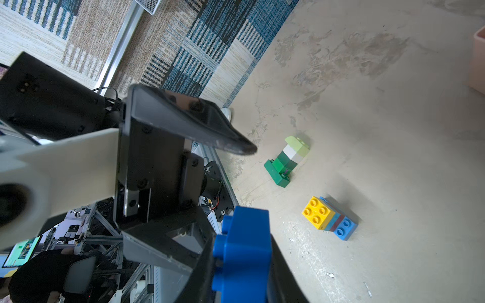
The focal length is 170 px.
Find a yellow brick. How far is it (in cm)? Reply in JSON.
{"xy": [319, 213], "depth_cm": 24.6}
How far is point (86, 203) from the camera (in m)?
0.116
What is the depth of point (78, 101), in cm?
14.0
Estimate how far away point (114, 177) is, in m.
0.131
